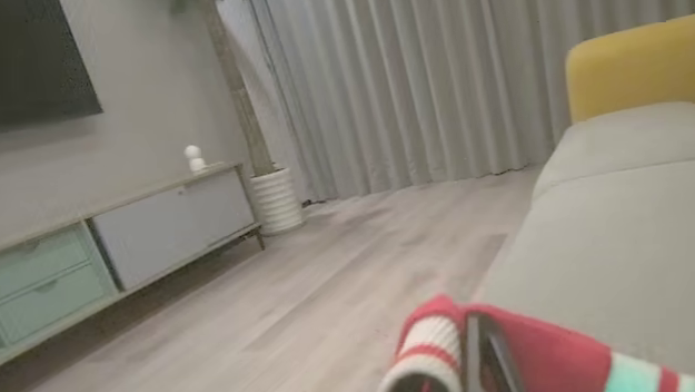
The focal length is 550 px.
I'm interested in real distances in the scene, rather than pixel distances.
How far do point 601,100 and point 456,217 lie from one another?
869 millimetres

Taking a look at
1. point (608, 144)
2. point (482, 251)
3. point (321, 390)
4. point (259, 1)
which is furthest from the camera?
point (259, 1)

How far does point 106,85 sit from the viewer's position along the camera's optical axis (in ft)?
9.83

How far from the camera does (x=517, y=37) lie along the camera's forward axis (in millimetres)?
3383

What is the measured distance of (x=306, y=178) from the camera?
4.26 metres

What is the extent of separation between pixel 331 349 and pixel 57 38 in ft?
6.49

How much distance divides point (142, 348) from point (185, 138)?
4.859 ft

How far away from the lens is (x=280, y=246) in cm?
317.8

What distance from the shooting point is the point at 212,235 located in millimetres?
2898

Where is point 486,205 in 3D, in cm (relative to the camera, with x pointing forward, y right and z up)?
(278.0, 70.8, -4.1)

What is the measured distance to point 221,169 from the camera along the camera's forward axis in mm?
3027

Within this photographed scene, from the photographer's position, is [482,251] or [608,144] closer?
[608,144]

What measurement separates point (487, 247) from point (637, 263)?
1.42 metres

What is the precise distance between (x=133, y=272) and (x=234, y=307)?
0.45 m

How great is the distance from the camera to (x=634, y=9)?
3063 mm

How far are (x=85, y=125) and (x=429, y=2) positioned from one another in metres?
2.04

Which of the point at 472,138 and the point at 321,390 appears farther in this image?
the point at 472,138

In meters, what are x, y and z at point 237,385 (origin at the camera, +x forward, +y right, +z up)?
(1.580, -0.315, -0.540)

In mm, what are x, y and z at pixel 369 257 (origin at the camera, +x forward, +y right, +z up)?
(2465, 96, -274)

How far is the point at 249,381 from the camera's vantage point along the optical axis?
1587mm

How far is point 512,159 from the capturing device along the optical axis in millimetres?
3549

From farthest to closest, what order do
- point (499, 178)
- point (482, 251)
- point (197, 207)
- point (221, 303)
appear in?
1. point (499, 178)
2. point (197, 207)
3. point (221, 303)
4. point (482, 251)

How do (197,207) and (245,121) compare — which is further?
(245,121)
